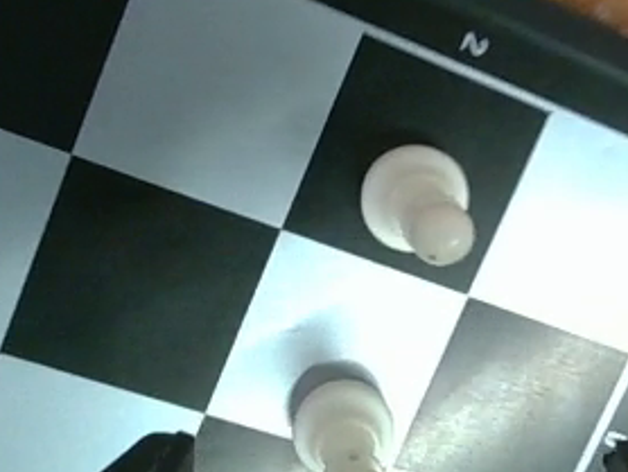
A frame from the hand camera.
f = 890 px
- Where along the depth axis is the surface at (294, 5), counting from the camera?
a) 19.6 cm
b) 12.3 cm
c) 7.7 cm
- b
- what depth is the surface at (166, 193) at
a) 12.9 cm
b) 2.8 cm
c) 6.0 cm
d) 27.9 cm
- a
- Find the distance between the surface at (294, 5) and the surface at (419, 371).
a) 12.9 cm
b) 6.0 cm
- b
